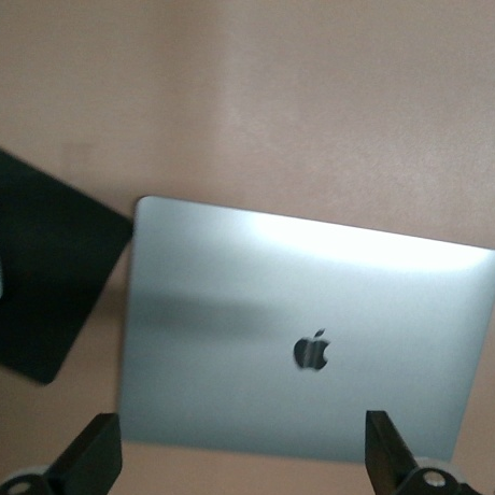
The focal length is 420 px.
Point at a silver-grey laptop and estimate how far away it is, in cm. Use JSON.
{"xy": [276, 327], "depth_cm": 34.5}
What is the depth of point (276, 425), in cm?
36.3
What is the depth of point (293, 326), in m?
0.346
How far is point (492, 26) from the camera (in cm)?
31.7
